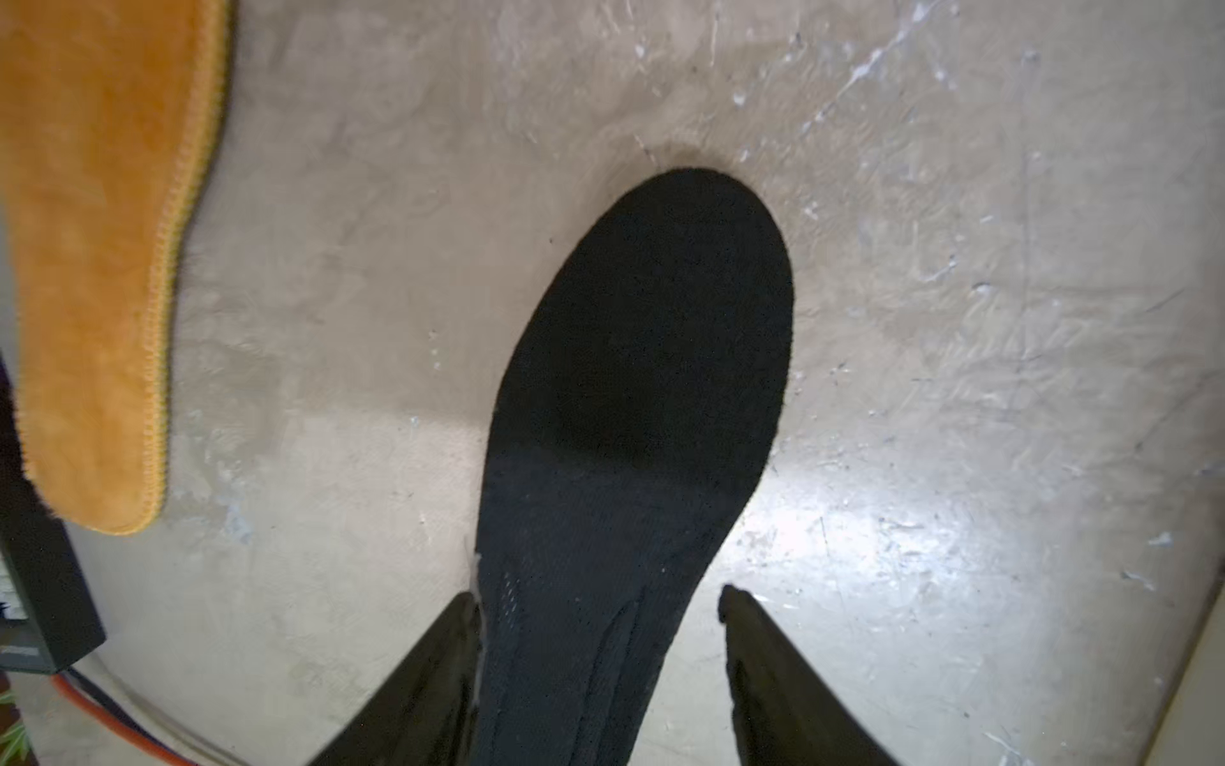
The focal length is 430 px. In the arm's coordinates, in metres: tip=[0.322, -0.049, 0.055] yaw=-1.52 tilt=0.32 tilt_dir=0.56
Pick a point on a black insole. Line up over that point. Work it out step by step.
Black insole: at (643, 345)
Going straight down, the gripper lands at: (628, 522)
Gap right in the image: about 0.005 m
Gap up in the image: about 0.052 m
Image right, in the arm's axes = (cos(yaw), sin(yaw)) = (cos(-1.52), sin(-1.52)) = (0.051, -0.999)
Image up, in the arm's axes = (-sin(yaw), cos(yaw)) = (0.999, 0.051)
Move = gap right * image right + gap up * image up = 0.005 * (0.051, -0.999) + 0.052 * (0.999, 0.051) = (0.052, -0.002) m
Goal = tip + move = (0.322, -0.049) + (0.052, -0.002) = (0.374, -0.051) m
Length of the move = sqrt(0.052^2 + (-0.002)^2) = 0.052 m
Already lined up (within 0.02 m)? 0.052 >= 0.02, so no
